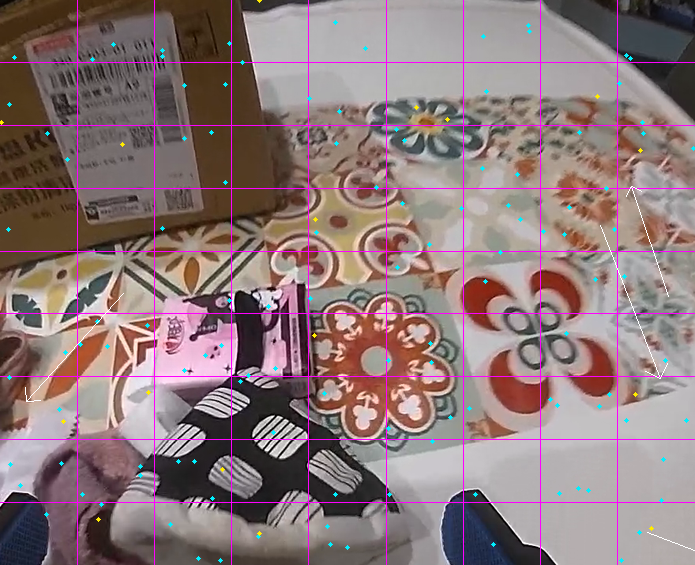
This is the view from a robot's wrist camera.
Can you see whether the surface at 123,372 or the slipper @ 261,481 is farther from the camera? surface at 123,372
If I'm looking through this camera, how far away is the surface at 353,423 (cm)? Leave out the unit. 21.2
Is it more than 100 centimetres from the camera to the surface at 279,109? nope
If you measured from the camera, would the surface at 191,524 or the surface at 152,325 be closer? surface at 191,524
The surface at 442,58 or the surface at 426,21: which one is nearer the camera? surface at 442,58
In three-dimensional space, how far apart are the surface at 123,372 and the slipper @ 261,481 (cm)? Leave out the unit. 12.7
